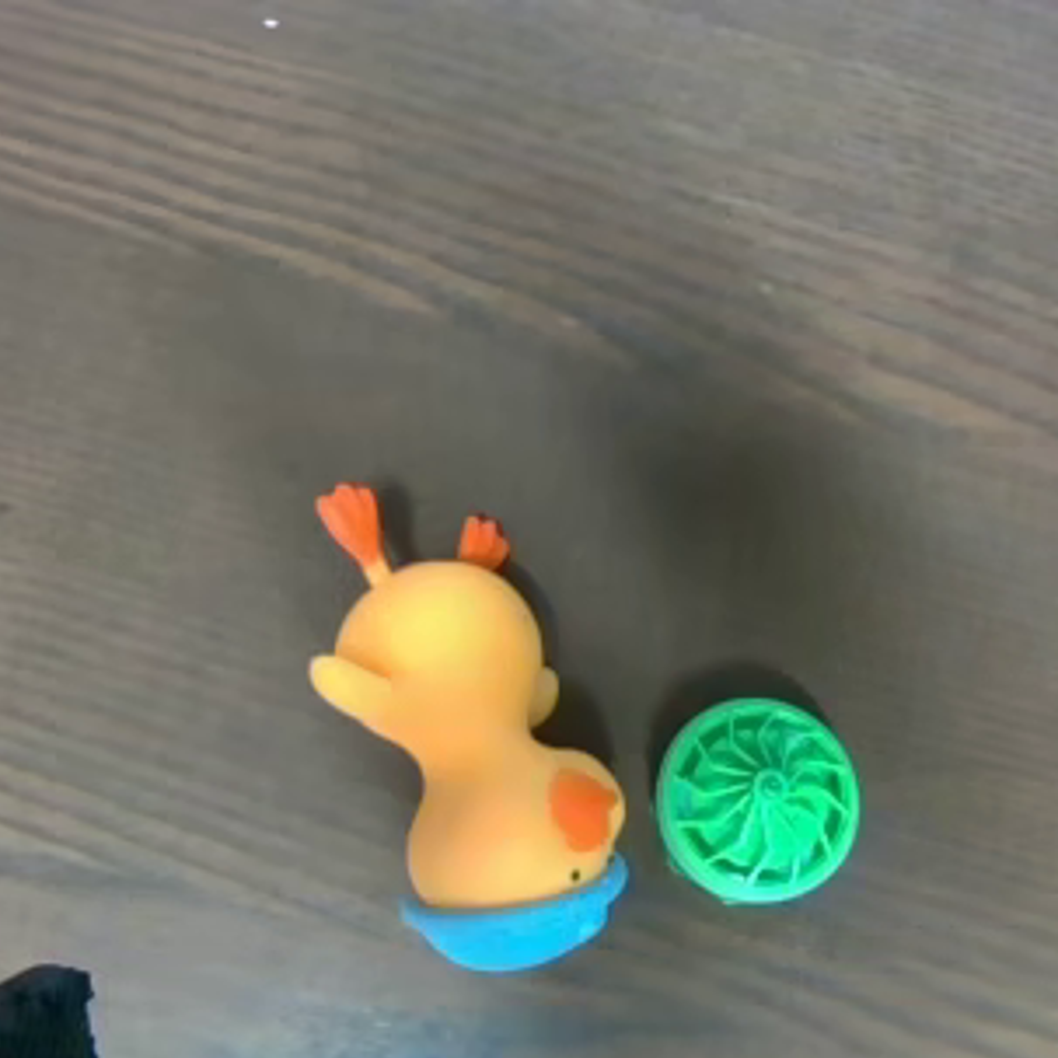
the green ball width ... 5.1 centimeters.
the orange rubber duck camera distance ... 26.8 centimeters.
